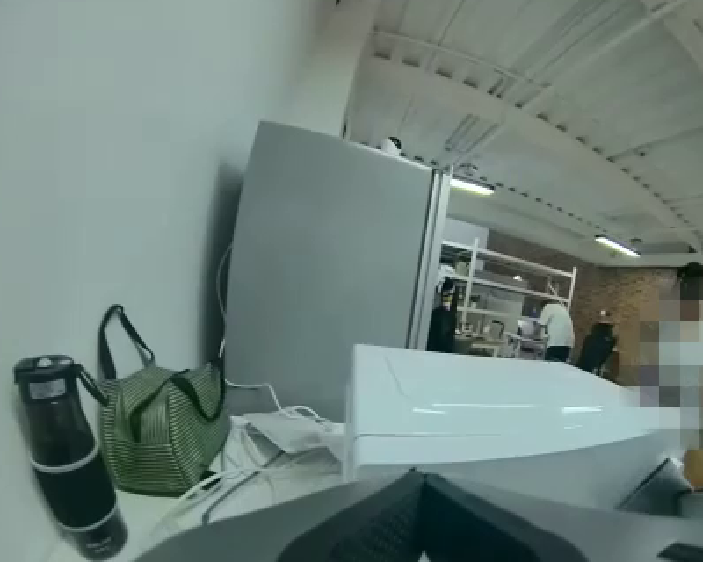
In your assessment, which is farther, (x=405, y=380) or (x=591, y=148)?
(x=591, y=148)

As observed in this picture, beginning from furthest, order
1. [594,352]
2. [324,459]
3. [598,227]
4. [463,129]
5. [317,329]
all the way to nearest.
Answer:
[598,227] > [463,129] > [594,352] > [317,329] > [324,459]

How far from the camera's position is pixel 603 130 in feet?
6.602

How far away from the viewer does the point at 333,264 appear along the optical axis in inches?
32.74

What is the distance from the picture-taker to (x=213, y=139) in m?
0.811

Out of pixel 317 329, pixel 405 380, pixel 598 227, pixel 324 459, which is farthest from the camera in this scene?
pixel 598 227

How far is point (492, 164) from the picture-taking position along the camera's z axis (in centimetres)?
366.8

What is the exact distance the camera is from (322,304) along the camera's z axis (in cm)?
82.5

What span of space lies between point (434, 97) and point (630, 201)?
3.524 metres

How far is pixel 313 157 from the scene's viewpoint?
0.825m

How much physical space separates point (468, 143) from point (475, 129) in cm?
37.5

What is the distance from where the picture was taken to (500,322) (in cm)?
444.5

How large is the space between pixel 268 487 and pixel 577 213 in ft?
19.730

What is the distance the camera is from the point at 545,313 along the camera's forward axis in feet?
10.646

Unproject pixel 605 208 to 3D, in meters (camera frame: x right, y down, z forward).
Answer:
(4.274, -1.561, 3.360)

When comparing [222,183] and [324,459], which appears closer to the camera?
[324,459]

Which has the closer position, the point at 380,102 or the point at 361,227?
the point at 361,227

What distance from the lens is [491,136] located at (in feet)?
9.219

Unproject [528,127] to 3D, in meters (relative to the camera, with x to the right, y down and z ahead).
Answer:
(1.802, -1.820, 2.412)

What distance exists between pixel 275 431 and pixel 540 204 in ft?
18.450

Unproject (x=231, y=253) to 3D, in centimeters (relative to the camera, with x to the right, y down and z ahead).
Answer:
(-35.2, -8.5, 79.8)

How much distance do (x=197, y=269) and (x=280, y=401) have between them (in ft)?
1.595

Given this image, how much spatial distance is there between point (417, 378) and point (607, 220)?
5976 mm
